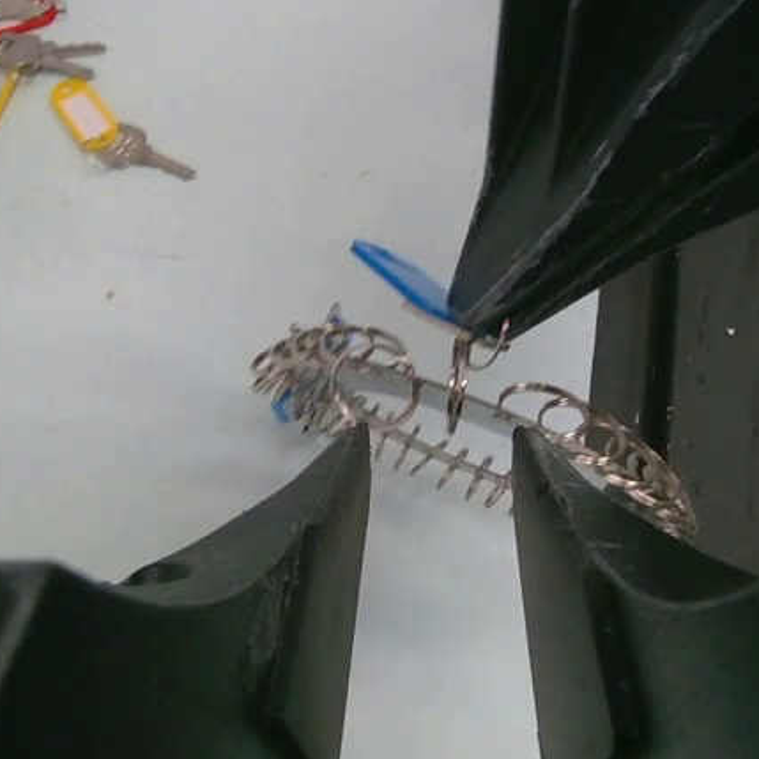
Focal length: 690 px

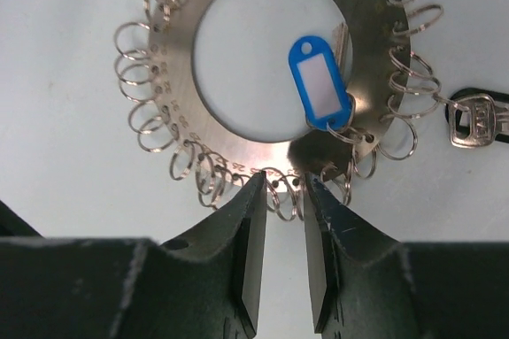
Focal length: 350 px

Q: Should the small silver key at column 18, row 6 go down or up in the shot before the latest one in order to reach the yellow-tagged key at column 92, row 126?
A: down
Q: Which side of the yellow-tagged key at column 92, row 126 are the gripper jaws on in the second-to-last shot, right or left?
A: right
